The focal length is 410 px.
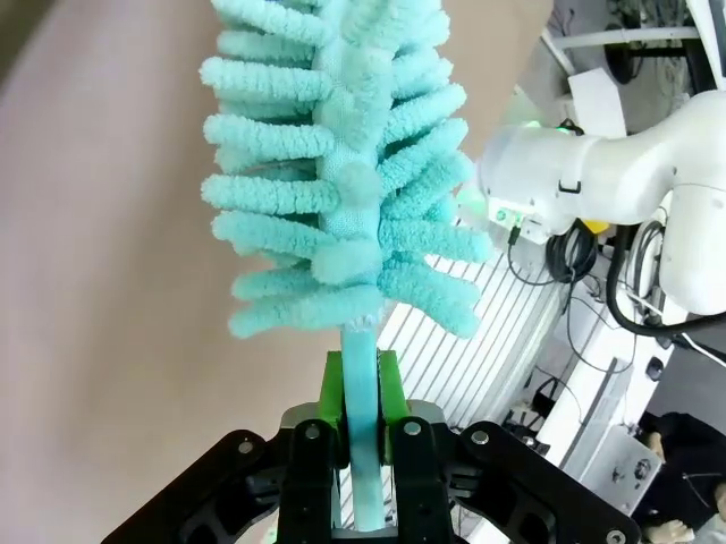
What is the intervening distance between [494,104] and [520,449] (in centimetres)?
39.7

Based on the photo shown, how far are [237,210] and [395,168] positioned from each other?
37 mm

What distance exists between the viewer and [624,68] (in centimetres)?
181.4

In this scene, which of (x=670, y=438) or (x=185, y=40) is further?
(x=670, y=438)

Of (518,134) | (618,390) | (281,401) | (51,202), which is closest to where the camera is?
(51,202)

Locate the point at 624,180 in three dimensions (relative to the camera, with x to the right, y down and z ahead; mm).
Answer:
(298, -112, 399)

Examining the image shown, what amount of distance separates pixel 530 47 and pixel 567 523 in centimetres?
49.2

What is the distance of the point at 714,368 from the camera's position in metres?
1.71

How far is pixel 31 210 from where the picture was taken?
0.23 m

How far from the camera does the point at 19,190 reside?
22.2 centimetres

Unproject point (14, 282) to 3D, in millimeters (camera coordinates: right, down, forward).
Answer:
(-269, 4, 234)

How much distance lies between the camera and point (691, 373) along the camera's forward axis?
1.79m

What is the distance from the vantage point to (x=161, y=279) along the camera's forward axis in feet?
0.97

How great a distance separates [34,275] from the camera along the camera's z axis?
0.797 feet

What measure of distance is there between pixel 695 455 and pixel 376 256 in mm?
1876

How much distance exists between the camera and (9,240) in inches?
8.90

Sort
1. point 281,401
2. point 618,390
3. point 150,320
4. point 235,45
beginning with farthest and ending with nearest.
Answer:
point 618,390, point 281,401, point 150,320, point 235,45

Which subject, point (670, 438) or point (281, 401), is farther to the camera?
point (670, 438)

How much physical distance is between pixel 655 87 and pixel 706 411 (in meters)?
2.06

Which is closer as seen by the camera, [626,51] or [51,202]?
[51,202]

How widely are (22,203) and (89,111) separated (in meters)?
0.09

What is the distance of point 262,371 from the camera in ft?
1.18

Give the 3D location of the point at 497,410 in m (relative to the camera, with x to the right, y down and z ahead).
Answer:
(0.270, 0.270, 0.779)
